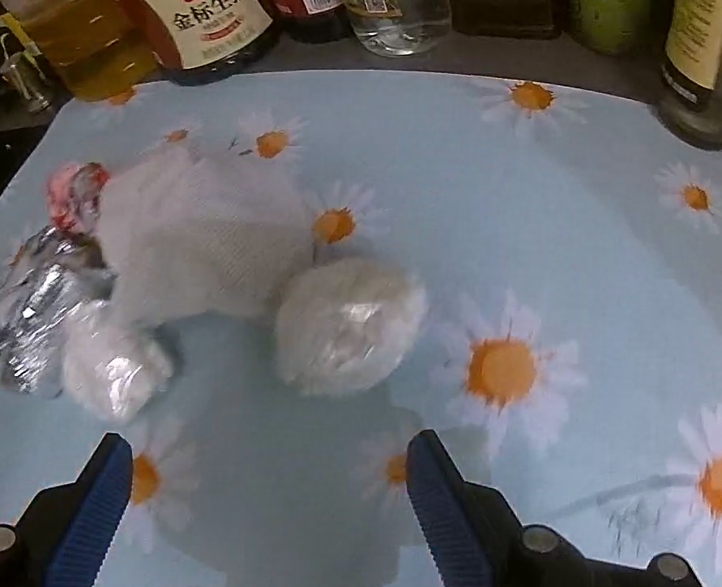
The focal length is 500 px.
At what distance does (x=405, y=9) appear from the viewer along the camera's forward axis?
255mm

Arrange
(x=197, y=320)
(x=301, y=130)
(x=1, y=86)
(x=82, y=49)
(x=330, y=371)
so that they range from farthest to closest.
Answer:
(x=1, y=86) > (x=82, y=49) > (x=301, y=130) > (x=197, y=320) > (x=330, y=371)

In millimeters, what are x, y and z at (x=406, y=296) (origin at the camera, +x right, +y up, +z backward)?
(16, -1, -169)

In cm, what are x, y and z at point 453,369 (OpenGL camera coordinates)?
(3.7, -2.9, -19.2)

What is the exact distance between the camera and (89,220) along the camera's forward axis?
22.8cm

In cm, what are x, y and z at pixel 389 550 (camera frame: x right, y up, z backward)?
(1.4, -9.2, -16.4)

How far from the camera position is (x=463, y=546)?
0.08m

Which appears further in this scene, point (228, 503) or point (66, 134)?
point (66, 134)

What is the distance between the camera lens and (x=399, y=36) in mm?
276

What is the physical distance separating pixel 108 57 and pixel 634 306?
0.40 metres

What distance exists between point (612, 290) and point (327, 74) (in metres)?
0.21

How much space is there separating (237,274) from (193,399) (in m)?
0.08

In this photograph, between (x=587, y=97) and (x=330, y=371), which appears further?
(x=587, y=97)

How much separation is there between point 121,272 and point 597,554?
0.646 feet

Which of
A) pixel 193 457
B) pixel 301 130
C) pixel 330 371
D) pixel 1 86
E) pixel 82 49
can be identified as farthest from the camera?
pixel 1 86

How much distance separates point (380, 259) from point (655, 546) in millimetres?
168

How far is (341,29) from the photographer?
307 millimetres

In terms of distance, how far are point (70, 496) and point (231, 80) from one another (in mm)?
311

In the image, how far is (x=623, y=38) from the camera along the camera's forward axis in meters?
0.24

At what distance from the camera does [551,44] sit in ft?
0.89

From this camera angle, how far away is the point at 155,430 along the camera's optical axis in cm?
20.6

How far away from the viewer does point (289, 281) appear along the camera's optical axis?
17.8 centimetres

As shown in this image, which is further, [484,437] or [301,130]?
[301,130]
